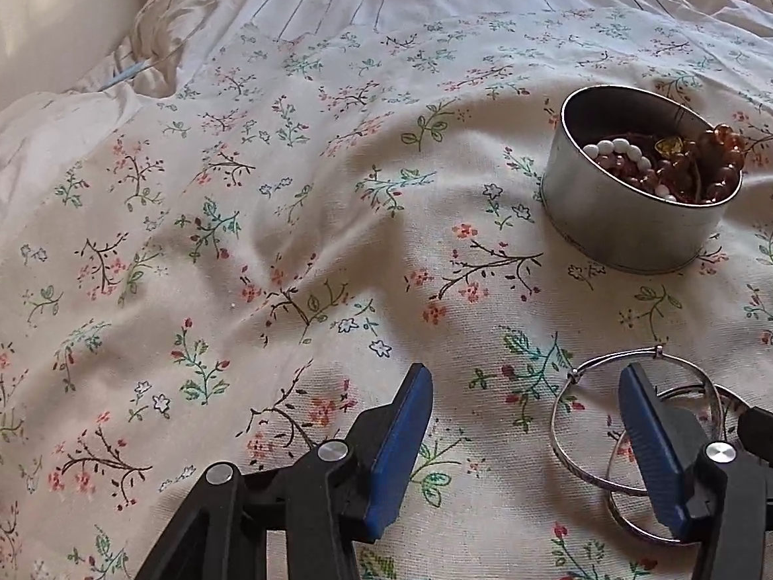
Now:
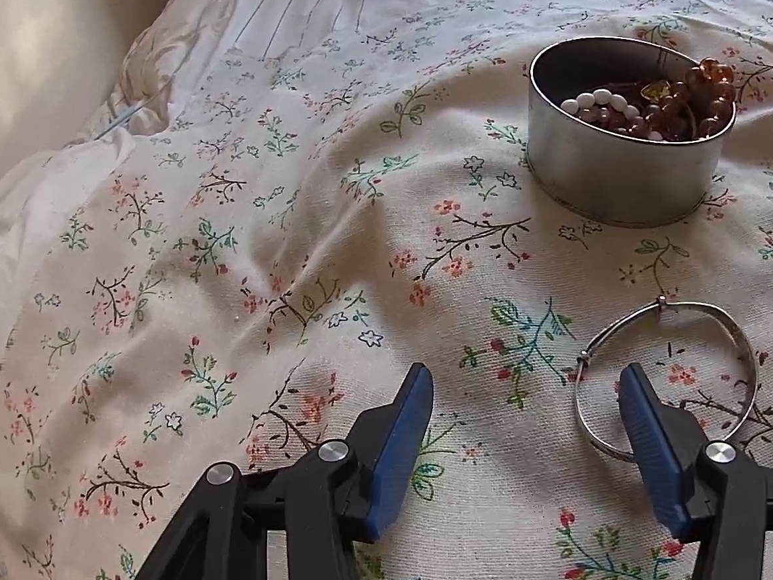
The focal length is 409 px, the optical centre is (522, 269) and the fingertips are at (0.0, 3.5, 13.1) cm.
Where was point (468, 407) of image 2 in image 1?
[474, 424]
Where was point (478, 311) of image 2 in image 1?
[491, 338]
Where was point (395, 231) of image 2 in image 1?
[413, 247]
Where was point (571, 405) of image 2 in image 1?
[572, 432]
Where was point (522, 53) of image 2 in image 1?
[546, 87]
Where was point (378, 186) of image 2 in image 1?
[398, 199]
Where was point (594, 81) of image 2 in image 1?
[613, 128]
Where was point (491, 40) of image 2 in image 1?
[514, 66]
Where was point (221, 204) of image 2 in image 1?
[228, 186]
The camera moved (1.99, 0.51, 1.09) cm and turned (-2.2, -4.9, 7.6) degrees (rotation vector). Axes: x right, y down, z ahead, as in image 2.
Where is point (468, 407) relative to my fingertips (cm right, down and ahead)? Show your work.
Same point in image 1: (474, 424)
Lens distortion: small
Corrected for the turn = (474, 424) rotated by (2.2, 4.9, -7.6) degrees = (529, 408)
Shift in x = 529 − 468 = 61 px
Pixels from centre = 529 − 522 = 7 px
Depth = (focal length × move right − pixels from centre × move ahead) / shift = (409 × 1.99 − 7 × 1.09) / 61 = (813.91 − 7.63) / 61 = 806.28 / 61 = 13.2 cm
Right of the camera ≈ -1.8 cm
Down from the camera ≈ 4.6 cm
Offset = (right, down, depth) − fingertips = (-1.8, 4.6, 13.2) − (0.0, 3.5, 13.1) = (-1.8, 1.1, 0.1) cm
Between the fingers? maybe
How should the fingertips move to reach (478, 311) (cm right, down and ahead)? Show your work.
Same point in image 1: (491, 338)
Lens distortion: small
Corrected for the turn = (491, 338) rotated by (2.2, 4.9, -7.6) degrees = (534, 323)
Shift in x = 534 − 478 = 56 px
Pixels from centre = 534 − 522 = 12 px
Depth = (focal length × move right − pixels from centre × move ahead) / shift = (409 × 1.99 − 12 × 1.09) / 56 = (813.91 − 13.08) / 56 = 800.83 / 56 = 14.3 cm
Right of the camera = (x − centre x) × depth / focal length = (478 − 522) × 14.3 / 409 = -1.5 cm
Down from the camera = (y − centre y) × depth / focal length = (311 − 269) × 14.3 / 409 = 1.5 cm
Offset = (right, down, depth) − fingertips = (-1.5, 1.5, 14.3) − (0.0, 3.5, 13.1) = (-1.5, -2.0, 1.2) cm
Between the fingers? no
